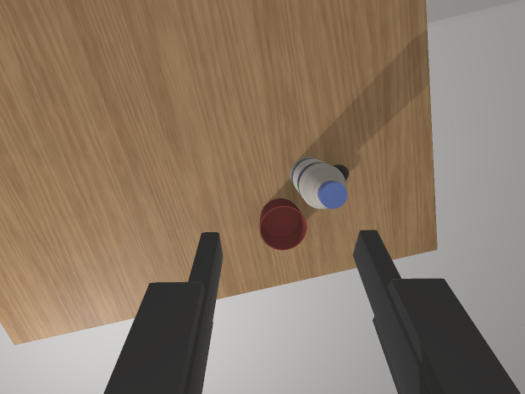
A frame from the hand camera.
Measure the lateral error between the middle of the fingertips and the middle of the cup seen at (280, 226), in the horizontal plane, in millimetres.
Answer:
96
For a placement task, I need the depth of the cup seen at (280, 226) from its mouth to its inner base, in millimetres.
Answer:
47
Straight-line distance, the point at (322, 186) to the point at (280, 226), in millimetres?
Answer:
171
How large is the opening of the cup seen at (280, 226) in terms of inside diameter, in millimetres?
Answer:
69
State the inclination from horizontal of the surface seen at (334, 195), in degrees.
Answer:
0
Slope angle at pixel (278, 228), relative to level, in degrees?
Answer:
0
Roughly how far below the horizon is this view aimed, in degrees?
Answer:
76
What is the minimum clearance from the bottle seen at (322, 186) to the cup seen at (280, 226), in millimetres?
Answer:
22
